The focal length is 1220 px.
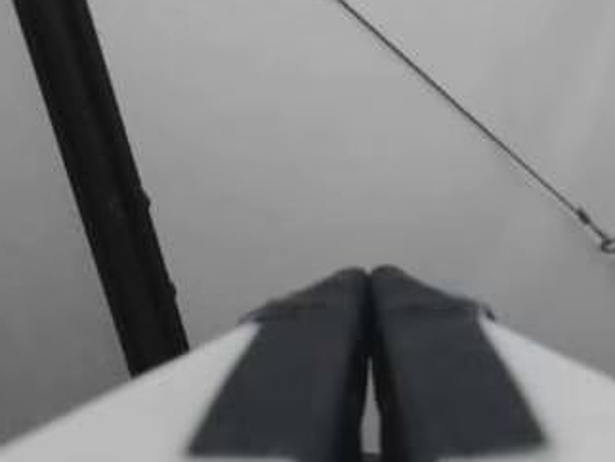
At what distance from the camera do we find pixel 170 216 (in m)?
0.519

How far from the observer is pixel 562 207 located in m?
0.755

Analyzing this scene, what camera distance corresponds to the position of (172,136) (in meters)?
0.516

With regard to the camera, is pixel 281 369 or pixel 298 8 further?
pixel 298 8

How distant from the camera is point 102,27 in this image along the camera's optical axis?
48.6 cm

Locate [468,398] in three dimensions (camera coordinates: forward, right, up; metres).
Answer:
(0.079, 0.010, -0.011)

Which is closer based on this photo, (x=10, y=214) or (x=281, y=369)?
(x=281, y=369)

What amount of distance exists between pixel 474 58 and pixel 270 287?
198 millimetres

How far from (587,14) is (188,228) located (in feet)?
1.171

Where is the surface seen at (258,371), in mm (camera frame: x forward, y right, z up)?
(84, -3, -10)

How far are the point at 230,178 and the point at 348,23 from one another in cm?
10.9

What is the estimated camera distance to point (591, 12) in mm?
767

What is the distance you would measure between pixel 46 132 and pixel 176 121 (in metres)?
0.066

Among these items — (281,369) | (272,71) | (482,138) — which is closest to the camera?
(281,369)

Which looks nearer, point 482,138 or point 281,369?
point 281,369

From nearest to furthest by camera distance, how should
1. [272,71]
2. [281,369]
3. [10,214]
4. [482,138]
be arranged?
[281,369]
[10,214]
[272,71]
[482,138]

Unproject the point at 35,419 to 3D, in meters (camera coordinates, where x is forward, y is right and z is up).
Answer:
(0.475, -0.104, -0.072)

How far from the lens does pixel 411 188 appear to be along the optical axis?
64.1 centimetres

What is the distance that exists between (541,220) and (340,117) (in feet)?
0.645

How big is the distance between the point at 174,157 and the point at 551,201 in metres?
0.306

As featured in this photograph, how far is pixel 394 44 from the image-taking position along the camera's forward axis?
624 millimetres

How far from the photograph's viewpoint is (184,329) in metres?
0.526

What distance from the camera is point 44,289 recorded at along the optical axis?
0.473 m
